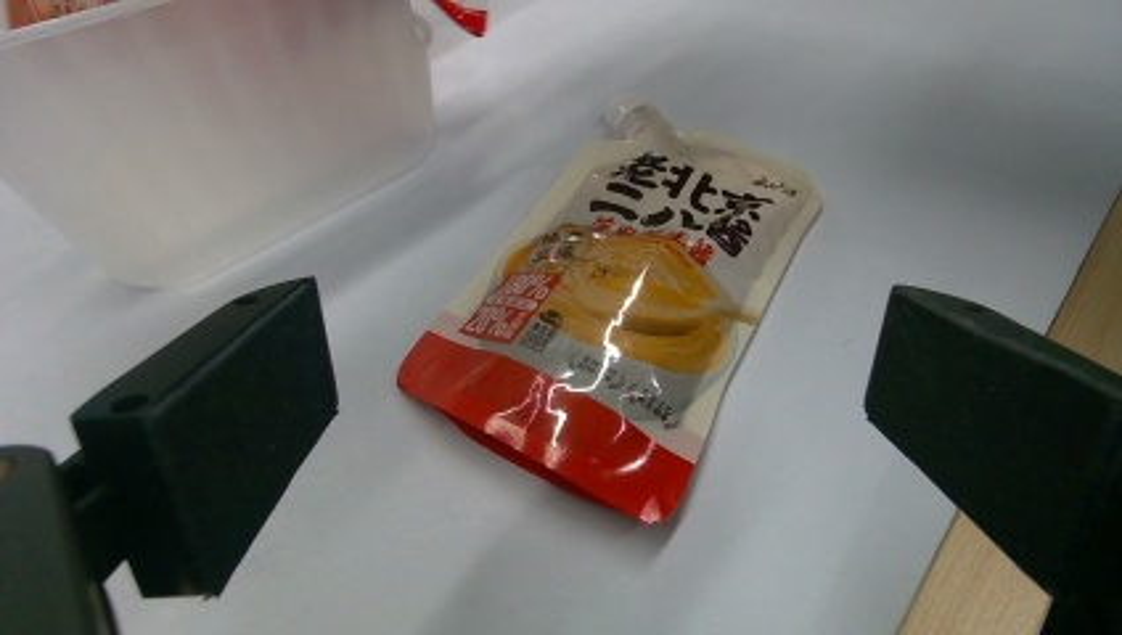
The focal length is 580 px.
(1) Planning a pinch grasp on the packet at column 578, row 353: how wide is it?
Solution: about 3.5 inches
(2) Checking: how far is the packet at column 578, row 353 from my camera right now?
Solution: about 6.3 inches
